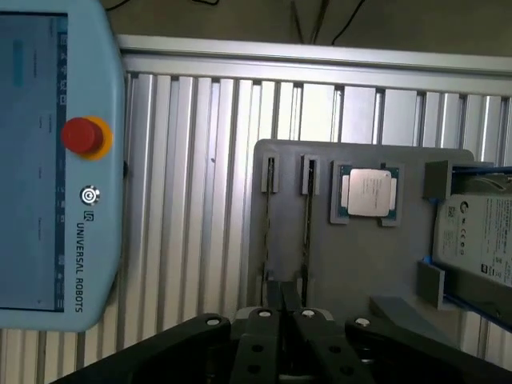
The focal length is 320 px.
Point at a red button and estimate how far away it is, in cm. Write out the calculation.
Location: (81, 135)
Endpoints: (82, 118), (82, 154)
Size in the image = 154 - 118 = 36 px
Actual size: about 2.9 cm
Distance = focal length * actual size / size in the image = 320 * 2.9 / 36 = 25.8 cm
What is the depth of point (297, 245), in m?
0.30
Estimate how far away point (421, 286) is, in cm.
28.9
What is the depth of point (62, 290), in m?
0.28
